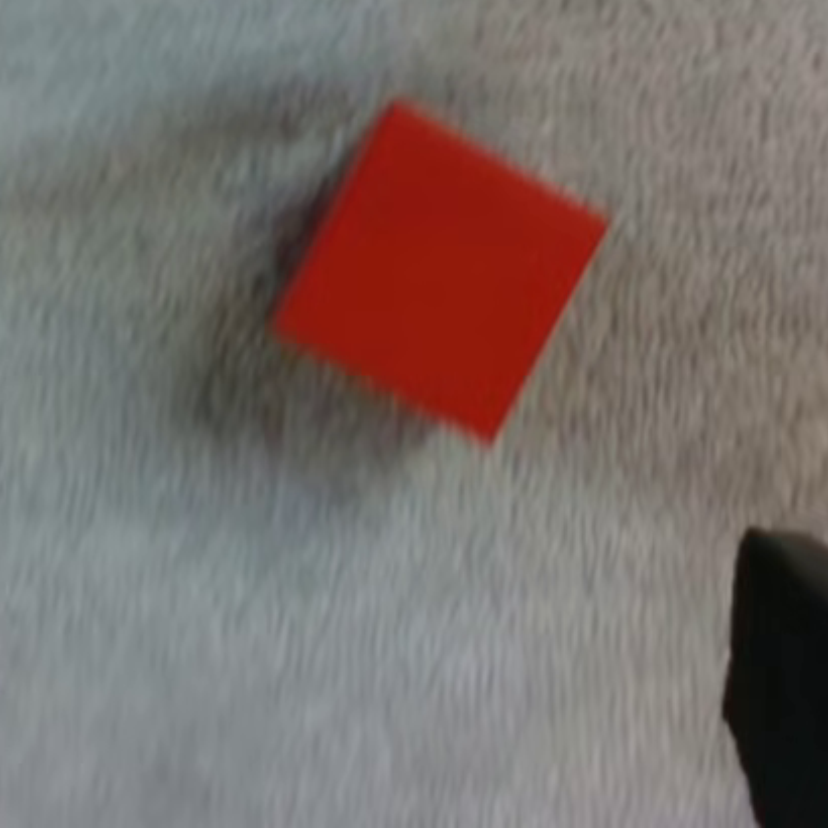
Does the width of the red cube exceed 7 centimetres?
Answer: no
What distance is the red cube from the camera at? Answer in cm.
Answer: 19.0 centimetres
